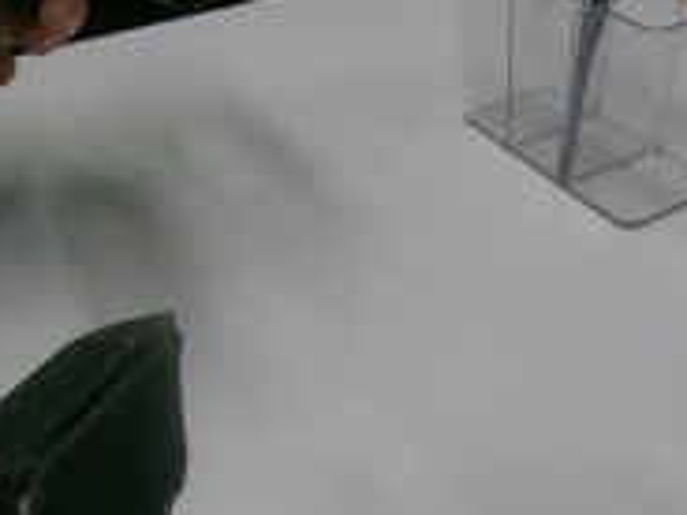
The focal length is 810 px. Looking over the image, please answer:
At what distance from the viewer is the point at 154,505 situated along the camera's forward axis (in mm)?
84

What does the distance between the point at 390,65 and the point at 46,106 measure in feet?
0.639

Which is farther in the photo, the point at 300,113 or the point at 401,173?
the point at 300,113

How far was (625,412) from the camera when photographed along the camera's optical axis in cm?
25.3

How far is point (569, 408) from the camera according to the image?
25.8 cm

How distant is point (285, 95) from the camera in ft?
1.517

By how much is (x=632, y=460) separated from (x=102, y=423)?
0.203 meters

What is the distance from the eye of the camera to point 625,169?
0.319 meters

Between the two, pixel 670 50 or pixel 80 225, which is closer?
pixel 670 50

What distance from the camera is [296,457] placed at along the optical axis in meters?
0.257

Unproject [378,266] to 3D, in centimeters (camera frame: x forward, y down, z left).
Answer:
(33.0, 0.4, -1.5)

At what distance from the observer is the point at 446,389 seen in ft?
0.889

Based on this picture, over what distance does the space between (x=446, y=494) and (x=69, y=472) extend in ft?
0.605

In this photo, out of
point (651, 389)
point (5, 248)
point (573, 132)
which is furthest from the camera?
point (5, 248)

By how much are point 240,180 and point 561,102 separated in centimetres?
15.3

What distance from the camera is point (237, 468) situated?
256 mm

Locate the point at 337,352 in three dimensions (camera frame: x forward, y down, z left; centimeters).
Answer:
(29.2, 3.4, 0.1)

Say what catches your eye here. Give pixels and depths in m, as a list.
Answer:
- organizer [617,50]: 0.296 m
